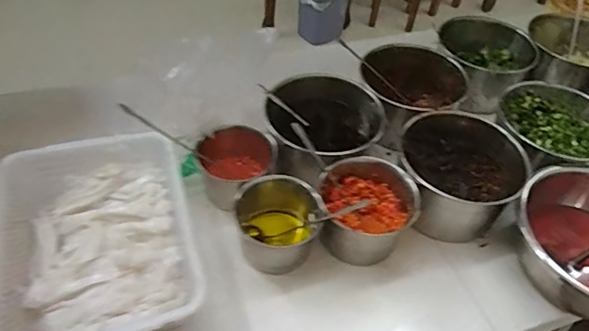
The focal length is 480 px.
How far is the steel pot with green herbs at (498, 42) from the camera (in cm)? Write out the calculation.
Edge pixels: (440, 47), (536, 47)
Real size ~ 22.0 cm
Size in the image = 536 - 440 = 96 px
Depth = focal length * real size / size in the image = 480 * 22.0 / 96 = 110.0 cm
